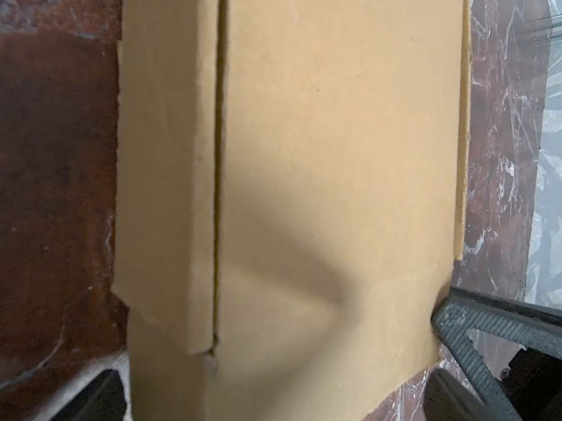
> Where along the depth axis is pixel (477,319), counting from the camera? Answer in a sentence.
The distance between the camera and pixel (477,319) comes out to 6.4 inches.
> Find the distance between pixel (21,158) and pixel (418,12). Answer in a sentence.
Taking depth into account, pixel (21,158) and pixel (418,12) are 5.8 inches apart.
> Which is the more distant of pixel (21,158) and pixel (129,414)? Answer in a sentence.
Of pixel (21,158) and pixel (129,414), the one with the larger depth is pixel (129,414).
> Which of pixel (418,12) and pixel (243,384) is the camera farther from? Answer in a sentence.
Seen from the camera, of pixel (418,12) and pixel (243,384) the further one is pixel (418,12).
